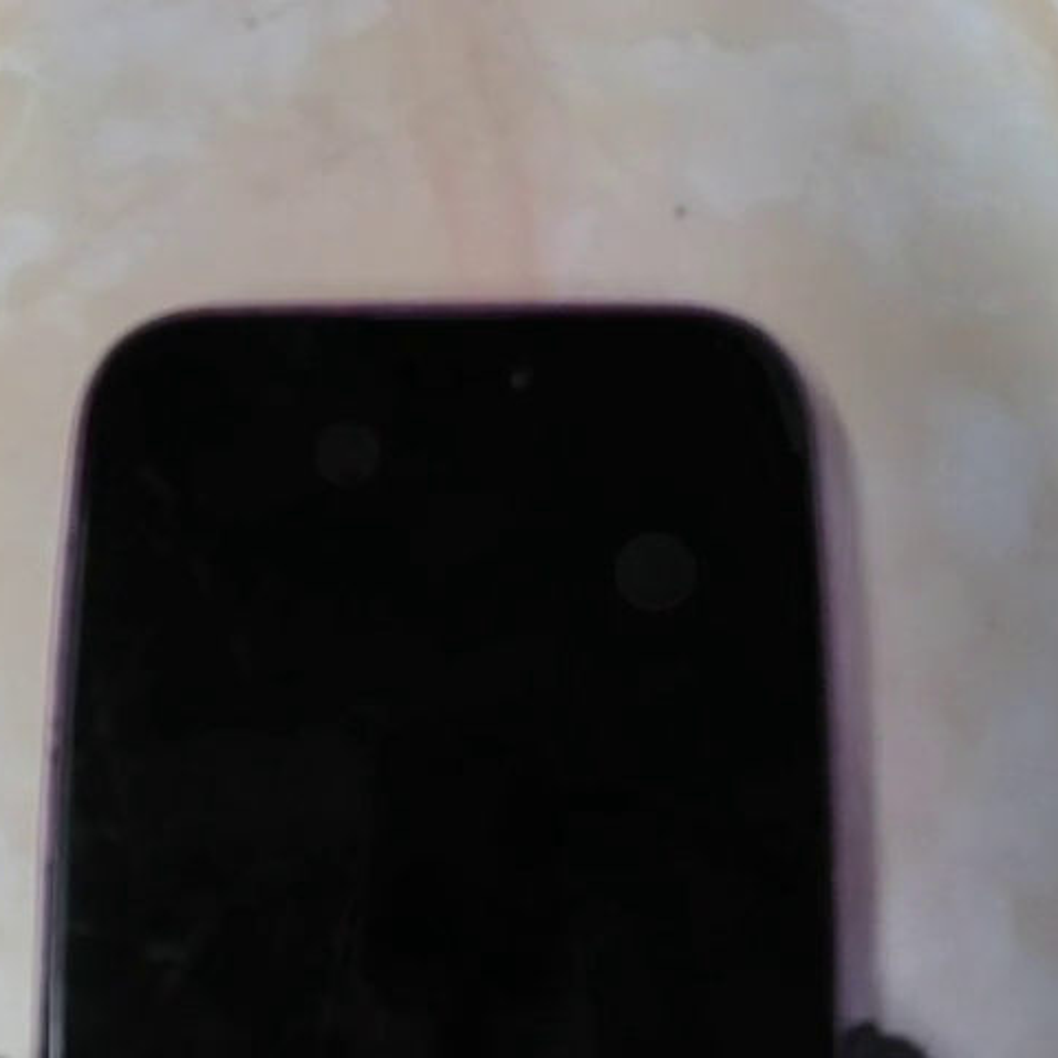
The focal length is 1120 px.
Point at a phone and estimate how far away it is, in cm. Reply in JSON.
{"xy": [444, 710], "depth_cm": 10.0}
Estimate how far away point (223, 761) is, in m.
0.099
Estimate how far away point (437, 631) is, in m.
0.102
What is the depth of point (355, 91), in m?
0.128
